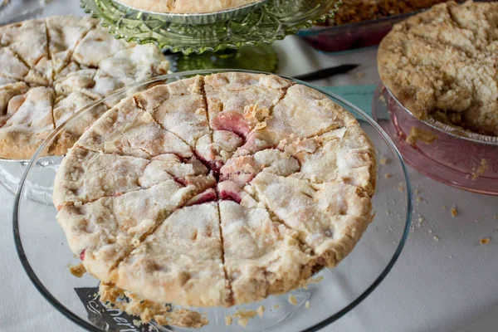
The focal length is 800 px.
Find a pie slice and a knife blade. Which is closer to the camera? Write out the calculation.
Pie slice: at (121, 175), depth ≈ 57.3 cm
Knife blade: at (326, 72), depth ≈ 82.8 cm
Compare the depths: 57.3 < 82.8
Closer to the camera: pie slice
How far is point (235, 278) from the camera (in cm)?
51.1
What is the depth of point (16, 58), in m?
0.762
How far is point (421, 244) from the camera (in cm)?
66.6
